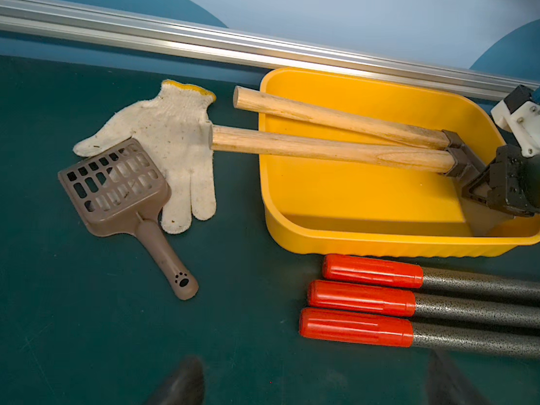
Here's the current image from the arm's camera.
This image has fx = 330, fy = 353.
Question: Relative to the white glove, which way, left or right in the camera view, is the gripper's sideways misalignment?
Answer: right

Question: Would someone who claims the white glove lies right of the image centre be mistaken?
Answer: yes

